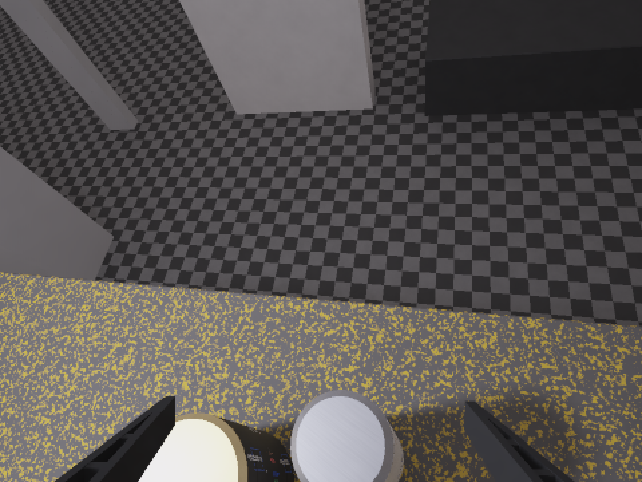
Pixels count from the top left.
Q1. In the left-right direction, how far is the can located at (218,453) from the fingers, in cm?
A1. That's 6 cm left.

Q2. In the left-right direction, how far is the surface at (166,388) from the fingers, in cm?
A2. That's 14 cm left.

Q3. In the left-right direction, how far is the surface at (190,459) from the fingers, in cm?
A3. That's 8 cm left.

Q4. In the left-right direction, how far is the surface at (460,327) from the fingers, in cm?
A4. That's 12 cm right.

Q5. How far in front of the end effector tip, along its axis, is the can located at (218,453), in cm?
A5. 10 cm in the pointing direction.

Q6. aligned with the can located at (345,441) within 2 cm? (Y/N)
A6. N

